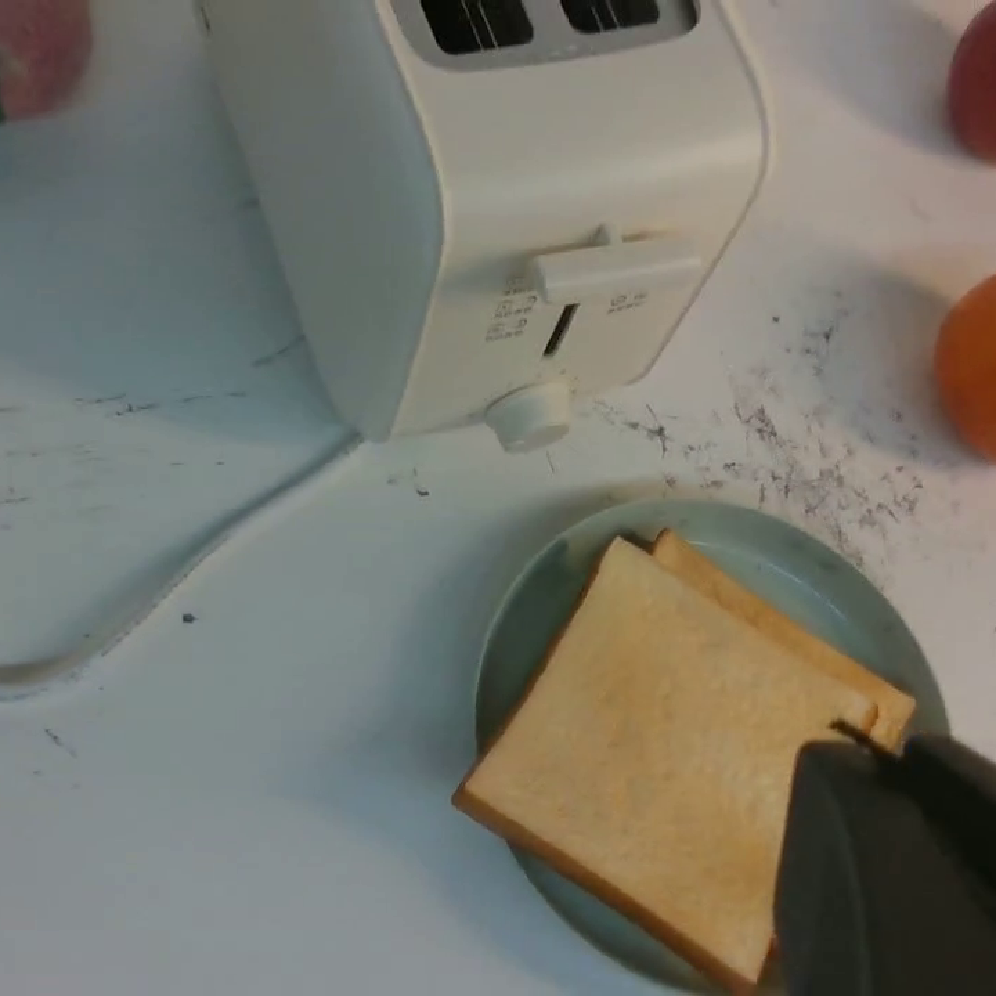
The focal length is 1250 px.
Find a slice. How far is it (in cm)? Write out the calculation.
Location: (628, 783)
Edge pixels: (596, 895), (765, 639)
Size in pixels = sqrt((765 - 596)^2 + (895 - 639)^2) = 307 px
Actual size ≈ 11.3 cm
Distance = focal length * actual size / size in pixels = 1250 * 11.3 / 307 = 46.0 cm
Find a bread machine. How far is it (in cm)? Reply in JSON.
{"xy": [505, 147], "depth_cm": 34.1}
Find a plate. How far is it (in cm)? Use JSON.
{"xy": [769, 555], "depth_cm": 50.1}
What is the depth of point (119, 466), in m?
0.465
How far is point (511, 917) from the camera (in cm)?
43.6
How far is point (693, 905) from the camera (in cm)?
41.8
